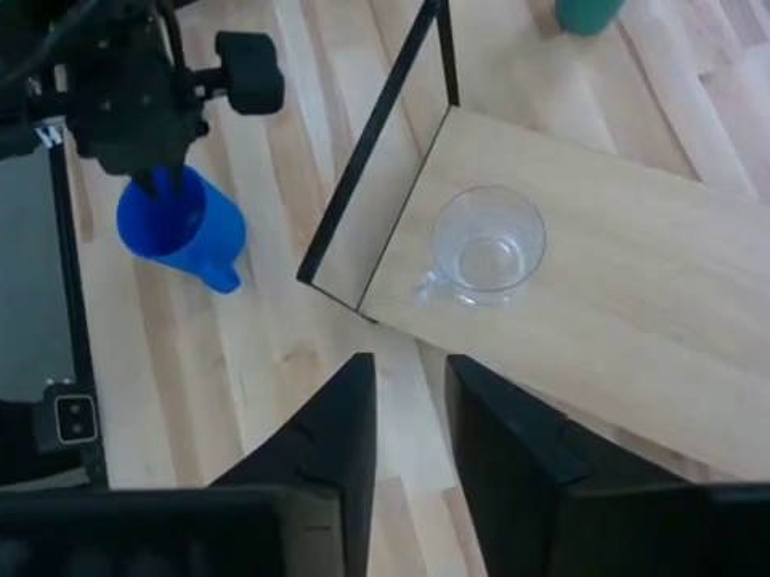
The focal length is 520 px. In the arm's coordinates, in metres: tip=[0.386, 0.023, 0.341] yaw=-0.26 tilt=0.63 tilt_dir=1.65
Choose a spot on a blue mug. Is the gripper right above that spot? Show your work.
Blue mug: at (185, 215)
Where the gripper would land: (484, 399)
Error right in the image ≈ -0.268 m
Error up in the image ≈ 0.170 m
Image right, in the arm's axes = (cos(yaw), sin(yaw)) = (cos(-0.26), sin(-0.26)) = (0.966, -0.257)
Image up, in the arm's axes = (-sin(yaw), cos(yaw)) = (0.257, 0.966)
Move = error right × image right + error up × image up = -0.268 × (0.966, -0.257) + 0.170 × (0.257, 0.966) = (-0.215, 0.233) m
Target = tip + move = (0.386, 0.023) + (-0.215, 0.233) = (0.171, 0.256) m
Distance to move = √((-0.215)² + 0.233²) = 0.317 m
Lined up (within 0.02 m)? 0.317 ≥ 0.02, so no
